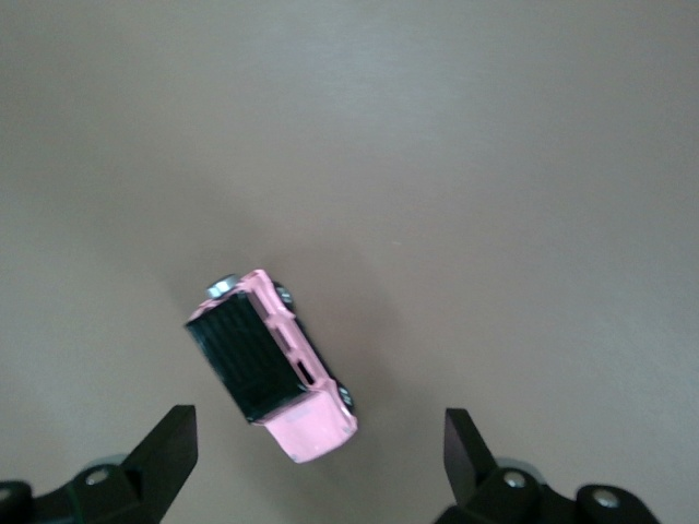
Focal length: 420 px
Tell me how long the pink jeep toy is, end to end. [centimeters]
12.6 cm
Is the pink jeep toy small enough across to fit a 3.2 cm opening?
no
